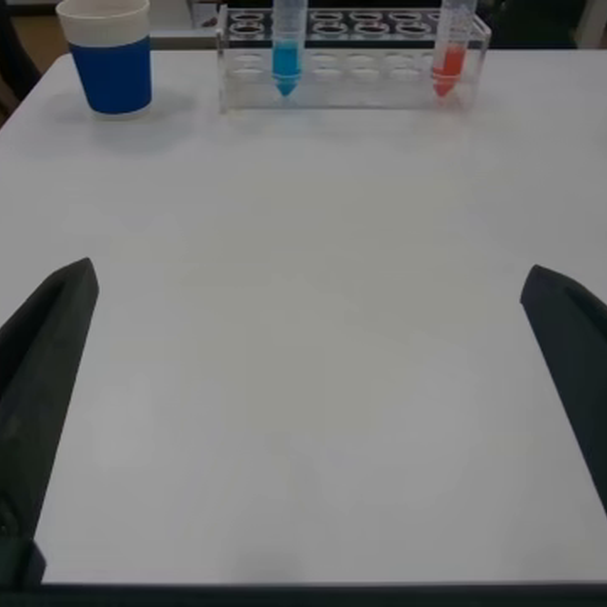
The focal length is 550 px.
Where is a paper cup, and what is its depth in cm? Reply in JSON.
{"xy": [105, 24], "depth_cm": 43.4}
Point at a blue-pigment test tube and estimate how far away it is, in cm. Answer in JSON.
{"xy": [284, 68], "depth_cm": 48.4}
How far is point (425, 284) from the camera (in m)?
0.340
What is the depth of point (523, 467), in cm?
25.1
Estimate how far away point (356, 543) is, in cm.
22.6
